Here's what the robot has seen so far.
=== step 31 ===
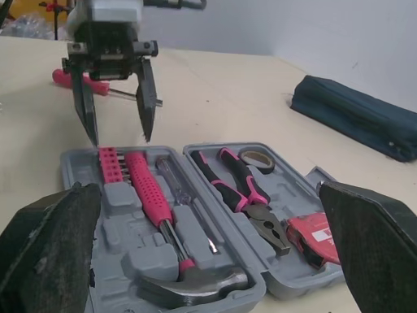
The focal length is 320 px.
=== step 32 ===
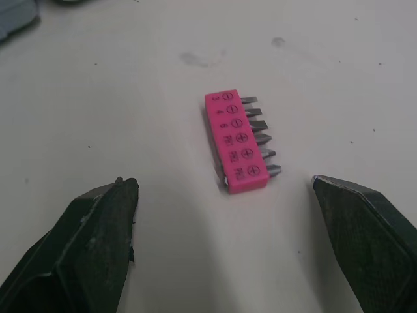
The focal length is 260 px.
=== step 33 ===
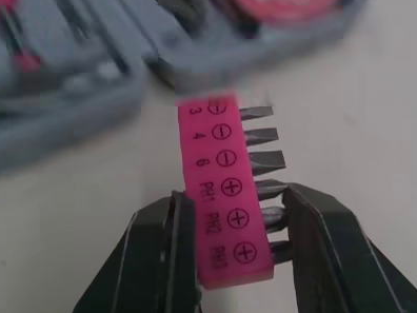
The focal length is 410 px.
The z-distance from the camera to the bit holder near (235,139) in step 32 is 10.8 cm.
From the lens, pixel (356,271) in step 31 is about 8.1 cm away.
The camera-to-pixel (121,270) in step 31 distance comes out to 21.8 cm.
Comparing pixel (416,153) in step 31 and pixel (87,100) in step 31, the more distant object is pixel (416,153) in step 31.
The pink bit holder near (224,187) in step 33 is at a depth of 9.9 cm.
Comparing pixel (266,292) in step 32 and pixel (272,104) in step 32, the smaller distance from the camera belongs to pixel (266,292) in step 32.
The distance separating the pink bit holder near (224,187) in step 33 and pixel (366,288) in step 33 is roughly 4.4 cm.
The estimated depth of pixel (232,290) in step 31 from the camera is 22.1 cm.
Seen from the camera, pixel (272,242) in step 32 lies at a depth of 9.3 cm.
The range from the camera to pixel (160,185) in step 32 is 10.5 cm.
